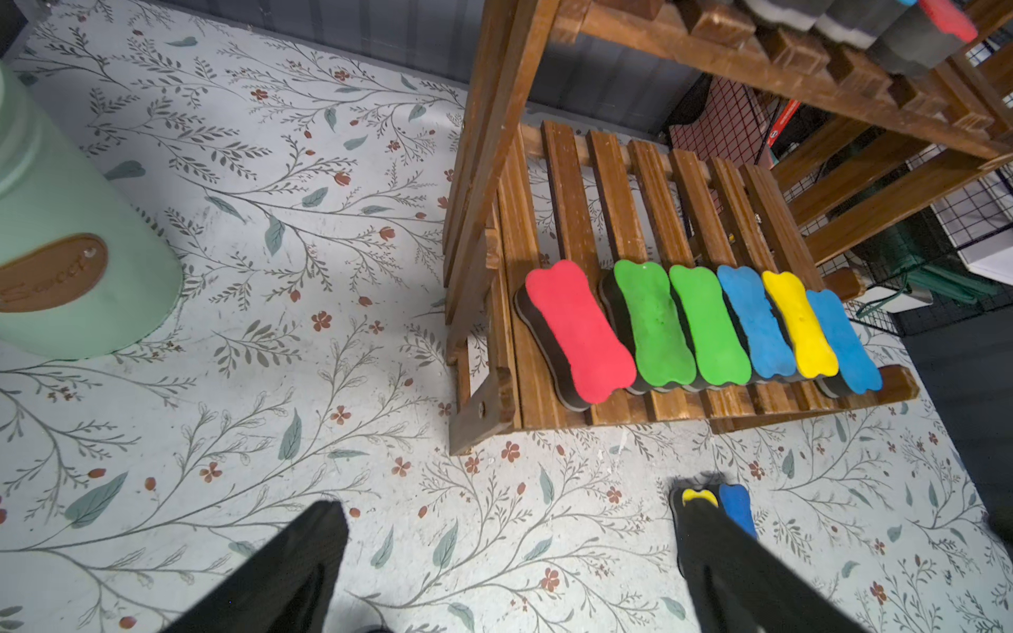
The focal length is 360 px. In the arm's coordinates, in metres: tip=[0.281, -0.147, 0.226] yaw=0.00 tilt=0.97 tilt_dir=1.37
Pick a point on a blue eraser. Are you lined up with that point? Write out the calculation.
Blue eraser: pixel (772, 357)
Where the gripper would land if lowered straight down: (428, 513)
Error right in the picture: about 0.171 m
Error up in the picture: about 0.074 m
Picture right, in the arm's axes = (cos(yaw), sin(yaw)) = (cos(0.00), sin(0.00)) = (1.000, 0.000)
Picture up, in the arm's axes = (-sin(yaw), cos(yaw)) = (0.000, 1.000)
Move = error right * picture right + error up * picture up = 0.171 * (1.000, 0.000) + 0.074 * (0.000, 1.000) = (0.171, 0.074) m
Goal = tip + move = (0.281, -0.147) + (0.171, 0.074) = (0.452, -0.073) m
Distance to move = sqrt(0.171^2 + 0.074^2) = 0.186 m
Lined up (within 0.02 m)? 0.186 >= 0.02, so no
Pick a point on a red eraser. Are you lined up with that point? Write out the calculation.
Red eraser: pixel (603, 367)
Where the gripper would land if lowered straight down: (428, 513)
Error right in the picture: about 0.059 m
Error up in the picture: about 0.057 m
Picture right, in the arm's axes = (cos(yaw), sin(yaw)) = (cos(0.00), sin(0.00)) = (1.000, 0.000)
Picture up, in the arm's axes = (-sin(yaw), cos(yaw)) = (0.000, 1.000)
Move = error right * picture right + error up * picture up = 0.059 * (1.000, 0.000) + 0.057 * (0.000, 1.000) = (0.059, 0.057) m
Goal = tip + move = (0.281, -0.147) + (0.059, 0.057) = (0.340, -0.090) m
Distance to move = sqrt(0.059^2 + 0.057^2) = 0.082 m
Lined up (within 0.02 m)? 0.082 >= 0.02, so no
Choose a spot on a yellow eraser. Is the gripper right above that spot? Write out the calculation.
Yellow eraser: pixel (814, 354)
Where the gripper would land if lowered straight down: (428, 513)
Error right in the picture: about 0.205 m
Error up in the picture: about 0.079 m
Picture right, in the arm's axes = (cos(yaw), sin(yaw)) = (cos(0.00), sin(0.00)) = (1.000, 0.000)
Picture up, in the arm's axes = (-sin(yaw), cos(yaw)) = (0.000, 1.000)
Move = error right * picture right + error up * picture up = 0.205 * (1.000, 0.000) + 0.079 * (0.000, 1.000) = (0.205, 0.079) m
Goal = tip + move = (0.281, -0.147) + (0.205, 0.079) = (0.486, -0.068) m
Distance to move = sqrt(0.205^2 + 0.079^2) = 0.220 m
Lined up (within 0.02 m)? 0.220 >= 0.02, so no
